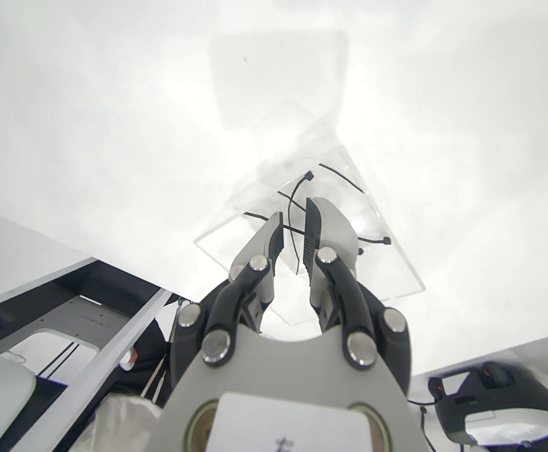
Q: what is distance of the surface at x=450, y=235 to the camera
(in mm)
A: 130 mm
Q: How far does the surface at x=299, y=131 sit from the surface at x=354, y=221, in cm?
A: 7.1 cm
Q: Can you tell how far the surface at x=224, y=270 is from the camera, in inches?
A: 7.1 in
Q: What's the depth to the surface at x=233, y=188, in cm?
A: 13.3 cm
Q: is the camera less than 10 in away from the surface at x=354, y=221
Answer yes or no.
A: yes
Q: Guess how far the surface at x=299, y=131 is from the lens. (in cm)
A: 10.8 cm
